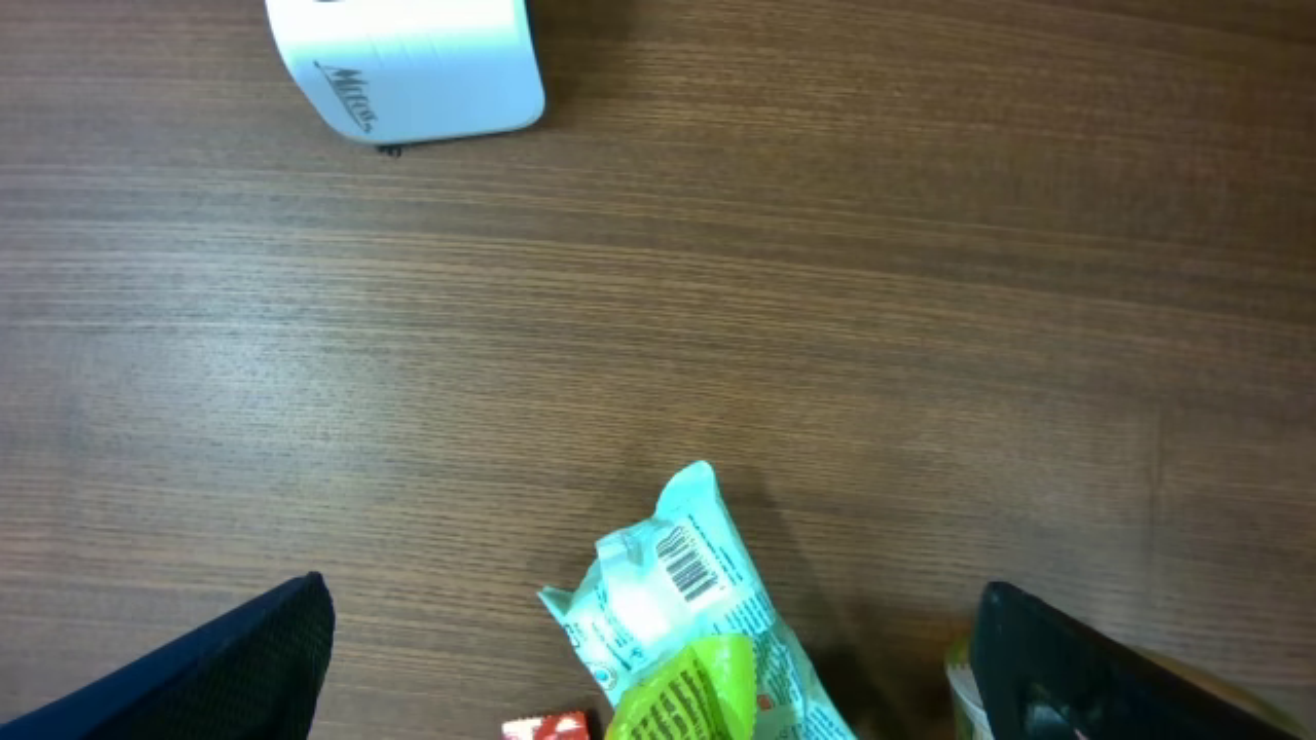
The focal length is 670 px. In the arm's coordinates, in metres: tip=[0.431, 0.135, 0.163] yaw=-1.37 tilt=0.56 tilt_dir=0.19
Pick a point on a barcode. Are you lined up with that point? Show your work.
Barcode: pixel (683, 562)
Going straight down, the gripper lands at: (650, 518)
Error right in the picture ~ 0.011 m
Error up in the picture ~ -0.013 m
Picture right, in the arm's axes = (cos(yaw), sin(yaw)) = (cos(-1.37), sin(-1.37)) = (0.199, -0.980)
Picture up, in the arm's axes = (-sin(yaw), cos(yaw)) = (0.980, 0.199)
Move = error right * picture right + error up * picture up = 0.011 * (0.199, -0.980) + (-0.013) * (0.980, 0.199) = (-0.011, -0.013) m
Target = tip + move = (0.431, 0.135) + (-0.011, -0.013) = (0.420, 0.122) m
Length of the move = sqrt((-0.011)**2 + (-0.013)**2) = 0.017 m
Lined up (within 0.02 m)? 0.017 < 0.02, so yes
